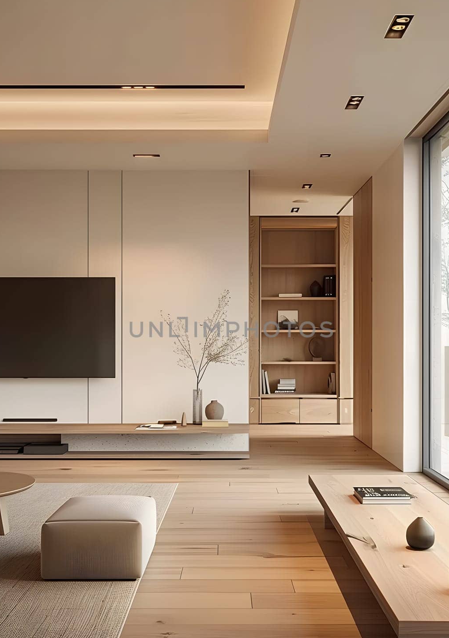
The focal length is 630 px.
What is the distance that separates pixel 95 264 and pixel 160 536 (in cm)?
320

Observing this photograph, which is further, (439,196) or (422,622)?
(439,196)

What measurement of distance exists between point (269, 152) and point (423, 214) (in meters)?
1.38

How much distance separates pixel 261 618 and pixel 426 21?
2881 millimetres

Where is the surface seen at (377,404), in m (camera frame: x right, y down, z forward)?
(1.45, 0.81, 5.95)

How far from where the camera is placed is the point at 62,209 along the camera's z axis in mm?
5948

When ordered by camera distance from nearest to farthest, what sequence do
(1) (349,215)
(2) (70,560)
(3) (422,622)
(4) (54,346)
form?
(3) (422,622) → (2) (70,560) → (4) (54,346) → (1) (349,215)

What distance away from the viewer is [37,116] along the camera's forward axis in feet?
17.4

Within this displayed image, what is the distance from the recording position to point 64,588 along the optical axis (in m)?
2.63

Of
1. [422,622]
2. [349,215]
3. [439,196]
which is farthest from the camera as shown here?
[349,215]

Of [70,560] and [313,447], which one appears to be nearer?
[70,560]

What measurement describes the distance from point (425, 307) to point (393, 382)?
749 millimetres

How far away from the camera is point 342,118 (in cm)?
456

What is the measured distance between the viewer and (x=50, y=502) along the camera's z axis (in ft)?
13.3

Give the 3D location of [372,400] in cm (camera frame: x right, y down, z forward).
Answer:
(145, 80, 615)

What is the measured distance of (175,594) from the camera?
260 centimetres

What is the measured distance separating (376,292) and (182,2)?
3.33 m

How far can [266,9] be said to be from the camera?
143 inches

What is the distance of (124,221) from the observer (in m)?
5.93

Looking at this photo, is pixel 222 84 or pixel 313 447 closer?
pixel 222 84

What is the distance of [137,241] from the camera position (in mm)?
5919

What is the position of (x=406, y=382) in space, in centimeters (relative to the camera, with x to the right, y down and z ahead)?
(146, 51, 504)

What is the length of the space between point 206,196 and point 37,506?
127 inches
